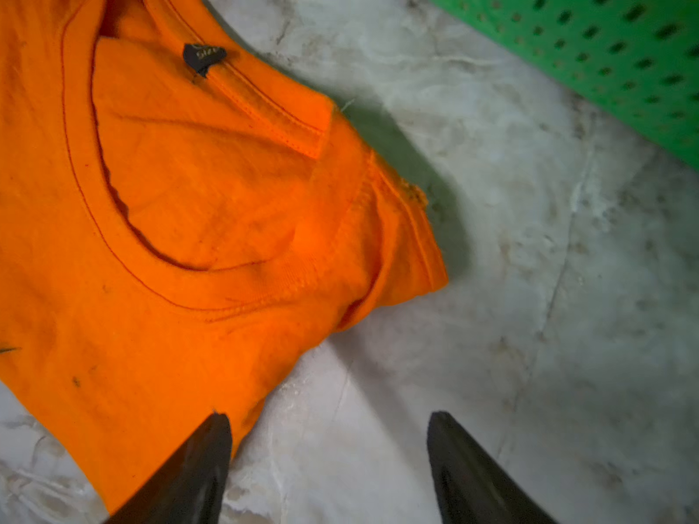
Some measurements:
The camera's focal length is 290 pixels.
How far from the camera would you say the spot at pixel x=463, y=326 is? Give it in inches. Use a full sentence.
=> The spot at pixel x=463, y=326 lies at roughly 5.2in from the camera.
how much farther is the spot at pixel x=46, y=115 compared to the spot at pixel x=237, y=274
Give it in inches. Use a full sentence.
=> The spot at pixel x=46, y=115 is farther from the camera than the spot at pixel x=237, y=274 by 0.9in.
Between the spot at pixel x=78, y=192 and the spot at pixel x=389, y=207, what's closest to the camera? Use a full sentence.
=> In the comparison between the spot at pixel x=78, y=192 and the spot at pixel x=389, y=207, the closer to the camera is the spot at pixel x=389, y=207.
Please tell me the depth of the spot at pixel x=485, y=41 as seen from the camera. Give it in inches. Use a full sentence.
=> Measured from the camera, the spot at pixel x=485, y=41 is 4.9in away.
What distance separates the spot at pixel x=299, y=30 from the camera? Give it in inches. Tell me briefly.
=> The depth of the spot at pixel x=299, y=30 is 5.3in.
